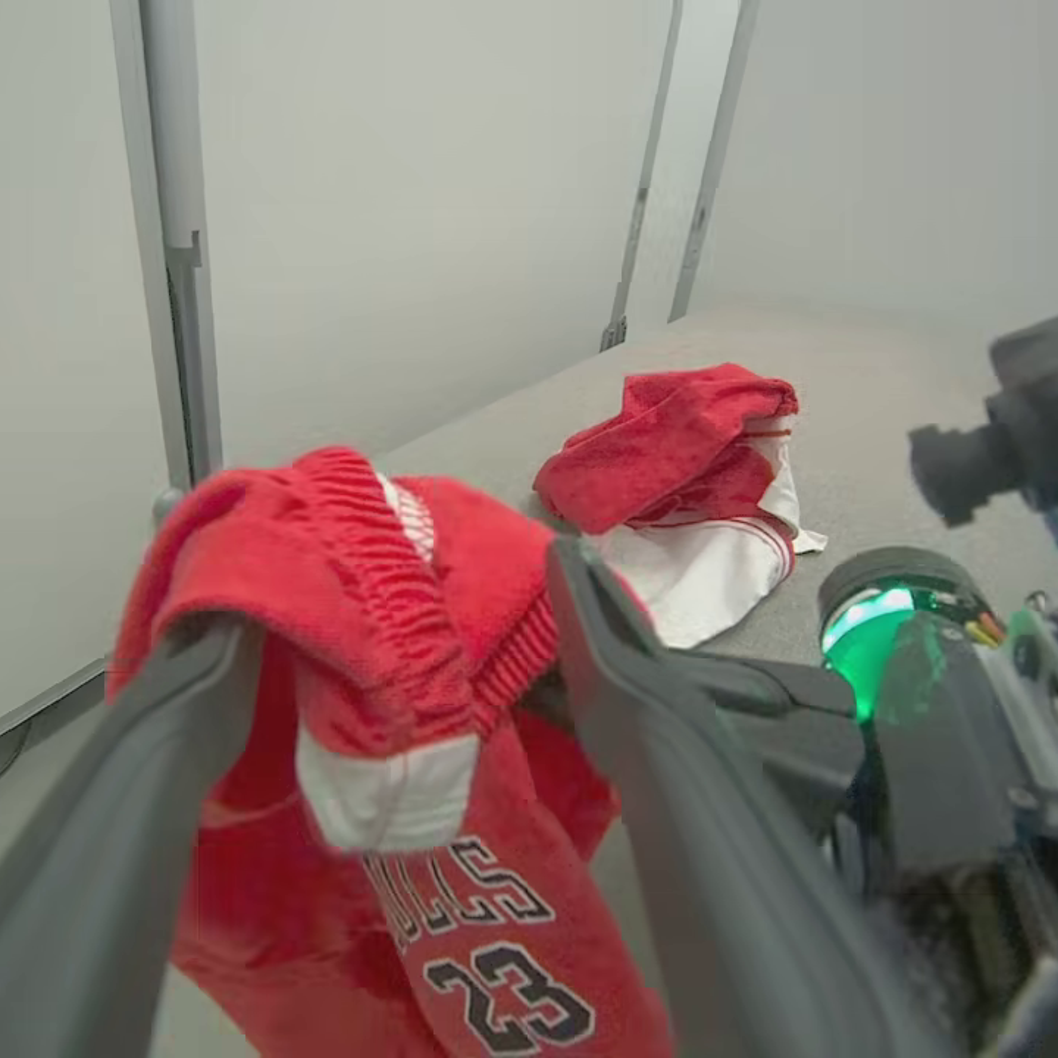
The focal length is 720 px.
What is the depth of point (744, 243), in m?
1.329
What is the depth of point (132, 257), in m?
0.650
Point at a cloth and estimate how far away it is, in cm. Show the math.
Location: (664, 479)
Edges: (623, 393), (783, 580)
Apparent size = sqrt((783 - 623)^2 + (580 - 393)^2) = 246 px
True size ≈ 15.0 cm
Distance = focal length * true size / apparent size = 720 * 15.0 / 246 = 43.9 cm
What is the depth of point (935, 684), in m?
0.143
